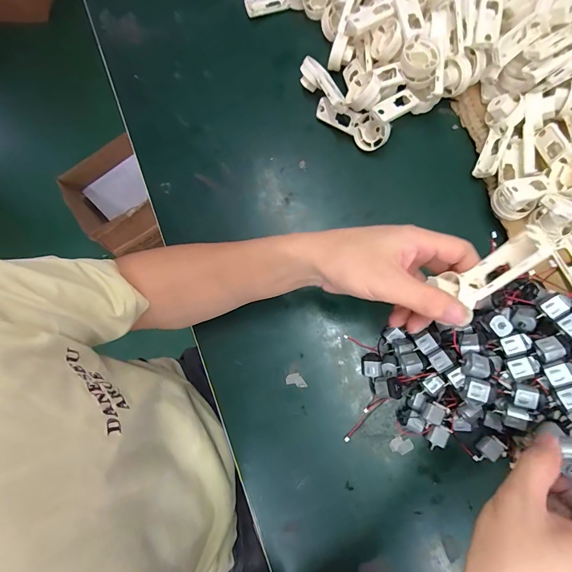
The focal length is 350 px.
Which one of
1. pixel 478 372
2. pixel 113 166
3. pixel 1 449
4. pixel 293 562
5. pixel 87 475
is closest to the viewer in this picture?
pixel 1 449

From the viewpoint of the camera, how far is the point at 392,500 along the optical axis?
0.34 m

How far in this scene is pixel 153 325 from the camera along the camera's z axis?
367 mm

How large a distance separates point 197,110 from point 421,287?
0.38m

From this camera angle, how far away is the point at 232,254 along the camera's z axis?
0.31 meters

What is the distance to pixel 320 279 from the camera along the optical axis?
286 mm

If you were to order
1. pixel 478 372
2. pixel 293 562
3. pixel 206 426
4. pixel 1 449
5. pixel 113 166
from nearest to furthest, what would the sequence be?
pixel 1 449
pixel 478 372
pixel 293 562
pixel 206 426
pixel 113 166

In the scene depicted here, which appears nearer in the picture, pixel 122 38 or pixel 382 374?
pixel 382 374

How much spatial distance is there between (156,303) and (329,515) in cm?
27.2

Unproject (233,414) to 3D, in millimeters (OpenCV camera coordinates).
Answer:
(-56, 138, 376)

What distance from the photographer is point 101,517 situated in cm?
22.8

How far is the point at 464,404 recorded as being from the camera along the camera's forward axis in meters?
0.32

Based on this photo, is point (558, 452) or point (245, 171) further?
point (245, 171)

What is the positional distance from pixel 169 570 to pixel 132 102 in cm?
54.0

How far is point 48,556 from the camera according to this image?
0.615 ft

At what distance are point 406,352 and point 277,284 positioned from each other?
0.14 metres

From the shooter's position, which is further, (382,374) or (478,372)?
(382,374)

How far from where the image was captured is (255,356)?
388mm

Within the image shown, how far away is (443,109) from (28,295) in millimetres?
471

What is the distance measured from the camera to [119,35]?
50.7cm

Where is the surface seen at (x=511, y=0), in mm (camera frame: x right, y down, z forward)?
(241, -304, 371)

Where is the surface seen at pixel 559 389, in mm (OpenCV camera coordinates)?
(223, 84, 283)

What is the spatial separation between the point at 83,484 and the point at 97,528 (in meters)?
0.03
